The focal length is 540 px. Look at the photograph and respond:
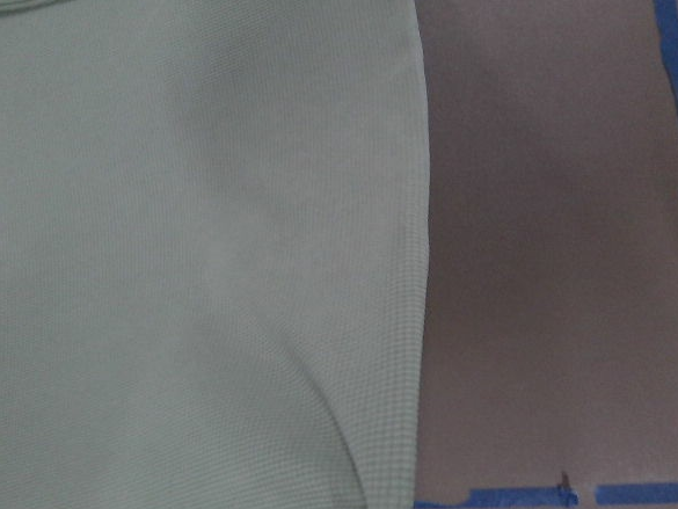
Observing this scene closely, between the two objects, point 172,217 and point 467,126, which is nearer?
point 467,126

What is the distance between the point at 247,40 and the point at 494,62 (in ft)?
0.43

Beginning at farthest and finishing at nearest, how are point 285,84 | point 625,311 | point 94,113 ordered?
point 94,113 > point 285,84 > point 625,311

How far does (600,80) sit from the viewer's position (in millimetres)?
262

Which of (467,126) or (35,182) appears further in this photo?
(35,182)

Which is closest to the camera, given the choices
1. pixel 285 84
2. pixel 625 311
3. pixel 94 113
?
pixel 625 311

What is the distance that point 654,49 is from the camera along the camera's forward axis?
0.841 ft

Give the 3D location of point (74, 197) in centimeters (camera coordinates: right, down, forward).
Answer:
(-16.1, -3.5, 32.5)

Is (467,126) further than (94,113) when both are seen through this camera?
No

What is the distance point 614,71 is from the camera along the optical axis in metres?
0.26

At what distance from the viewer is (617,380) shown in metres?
0.26

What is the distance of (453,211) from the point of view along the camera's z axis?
0.28 m

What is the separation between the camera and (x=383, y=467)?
15.4 cm

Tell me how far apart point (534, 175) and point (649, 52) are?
3.02 inches

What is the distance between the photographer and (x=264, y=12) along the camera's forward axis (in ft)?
0.96

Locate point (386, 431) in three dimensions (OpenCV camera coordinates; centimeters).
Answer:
(1.4, 5.4, 16.2)

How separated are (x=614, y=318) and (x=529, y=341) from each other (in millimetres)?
41

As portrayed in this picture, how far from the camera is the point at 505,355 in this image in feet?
0.90

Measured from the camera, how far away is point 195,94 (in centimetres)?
30.4

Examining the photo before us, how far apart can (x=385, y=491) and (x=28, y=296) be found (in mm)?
277

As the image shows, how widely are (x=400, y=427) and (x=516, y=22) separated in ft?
0.70

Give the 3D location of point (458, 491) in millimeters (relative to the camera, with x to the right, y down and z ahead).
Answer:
(62, 124, 280)

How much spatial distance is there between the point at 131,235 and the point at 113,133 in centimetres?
6.3
